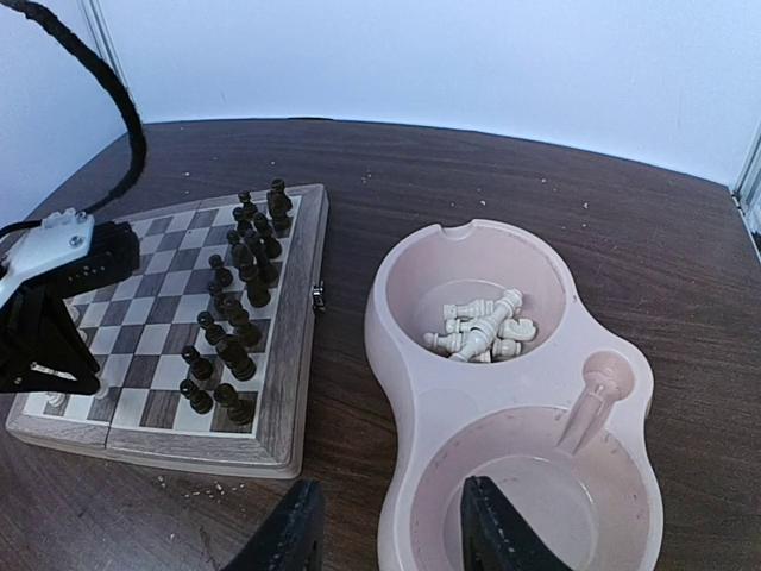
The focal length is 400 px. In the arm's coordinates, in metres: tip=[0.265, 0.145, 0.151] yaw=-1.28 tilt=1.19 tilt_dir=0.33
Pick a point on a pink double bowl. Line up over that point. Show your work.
Pink double bowl: pixel (545, 421)
Where the gripper would land: (413, 544)
Offset right in the image ≈ 0.075 m
Offset up in the image ≈ 0.061 m
Image right, in the arm's axes = (cos(yaw), sin(yaw)) = (cos(-1.28), sin(-1.28)) = (0.287, -0.958)
Image up, in the arm's axes = (-sin(yaw), cos(yaw)) = (0.958, 0.287)
Move = offset right * image right + offset up * image up = 0.075 * (0.287, -0.958) + 0.061 * (0.958, 0.287) = (0.080, -0.054) m
Target = tip + move = (0.265, 0.145) + (0.080, -0.054) = (0.345, 0.091) m
Length of the move = sqrt(0.080^2 + (-0.054)^2) = 0.097 m
Lined up already (within 0.02 m)? 0.097 >= 0.02, so no
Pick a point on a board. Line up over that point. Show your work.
Board: pixel (138, 324)
Where the gripper would land: (413, 544)
Offset right in the image ≈ -0.225 m
Offset up in the image ≈ 0.160 m
Image right, in the arm's axes = (cos(yaw), sin(yaw)) = (cos(-1.28), sin(-1.28)) = (0.287, -0.958)
Image up, in the arm's axes = (-sin(yaw), cos(yaw)) = (0.958, 0.287)
Move = offset right * image right + offset up * image up = -0.225 * (0.287, -0.958) + 0.160 * (0.958, 0.287) = (0.089, 0.261) m
Target = tip + move = (0.265, 0.145) + (0.089, 0.261) = (0.354, 0.406) m
Length of the move = sqrt(0.089^2 + 0.261^2) = 0.276 m
Lined up already (within 0.02 m)? 0.276 >= 0.02, so no
